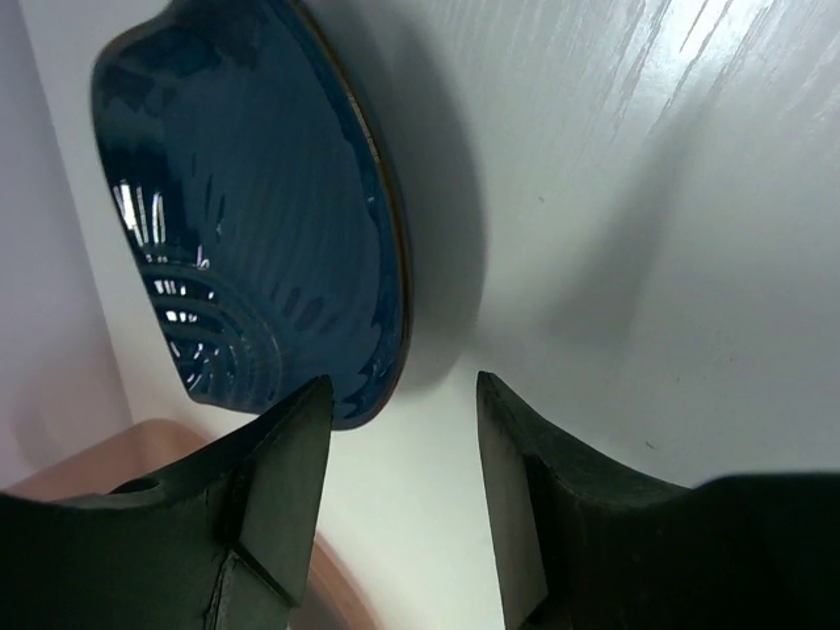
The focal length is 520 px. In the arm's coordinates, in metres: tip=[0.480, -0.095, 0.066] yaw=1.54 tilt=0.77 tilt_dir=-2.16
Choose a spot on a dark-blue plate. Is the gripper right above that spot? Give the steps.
Dark-blue plate: pixel (219, 79)
Spot straight below the gripper: (471, 339)
Error right in the image ≈ -0.067 m
Error up in the image ≈ 0.079 m
Image right, in the arm's axes = (cos(yaw), sin(yaw)) = (cos(1.54), sin(1.54)) = (0.031, 1.000)
Image up, in the arm's axes = (-sin(yaw), cos(yaw)) = (-1.000, 0.031)
Move = error right × image right + error up × image up = -0.067 × (0.031, 1.000) + 0.079 × (-1.000, 0.031) = (-0.081, -0.065) m
Goal = tip + move = (0.480, -0.095) + (-0.081, -0.065) = (0.399, -0.160) m
Length of the move = √((-0.081)² + (-0.065)²) = 0.104 m
Lined up (within 0.02 m)? 0.104 ≥ 0.02, so no
